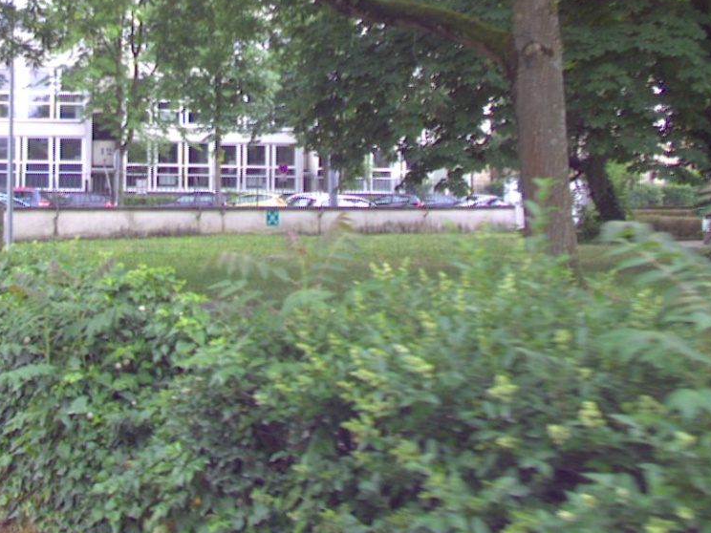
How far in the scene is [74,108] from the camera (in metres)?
49.4

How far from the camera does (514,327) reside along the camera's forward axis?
8.47m

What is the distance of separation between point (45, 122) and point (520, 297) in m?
43.6

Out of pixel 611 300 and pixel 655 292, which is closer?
pixel 611 300

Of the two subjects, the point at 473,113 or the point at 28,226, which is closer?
the point at 473,113

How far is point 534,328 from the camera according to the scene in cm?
840

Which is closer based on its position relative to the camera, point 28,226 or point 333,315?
point 333,315

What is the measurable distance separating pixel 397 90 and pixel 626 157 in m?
3.19

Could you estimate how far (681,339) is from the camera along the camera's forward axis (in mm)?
8648

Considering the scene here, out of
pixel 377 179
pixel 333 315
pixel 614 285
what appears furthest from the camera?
pixel 377 179

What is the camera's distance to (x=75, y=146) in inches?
1952

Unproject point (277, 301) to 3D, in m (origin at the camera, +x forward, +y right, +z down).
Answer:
(10.16, -0.83, 0.36)

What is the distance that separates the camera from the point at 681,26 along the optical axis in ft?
46.3

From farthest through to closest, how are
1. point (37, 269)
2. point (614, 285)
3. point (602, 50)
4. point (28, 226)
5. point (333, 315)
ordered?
point (28, 226) → point (602, 50) → point (614, 285) → point (333, 315) → point (37, 269)

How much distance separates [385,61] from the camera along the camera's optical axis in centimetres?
1454

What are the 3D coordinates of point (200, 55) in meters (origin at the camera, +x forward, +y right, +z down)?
(15.36, -2.51, -3.35)

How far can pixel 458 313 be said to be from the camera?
925cm

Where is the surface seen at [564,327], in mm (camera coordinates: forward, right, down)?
(9038, 1741, 485)

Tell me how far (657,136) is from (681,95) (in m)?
0.78

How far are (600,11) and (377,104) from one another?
3429mm

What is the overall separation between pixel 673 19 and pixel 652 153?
181 cm

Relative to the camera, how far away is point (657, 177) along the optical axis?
45.8ft

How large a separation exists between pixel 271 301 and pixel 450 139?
555cm
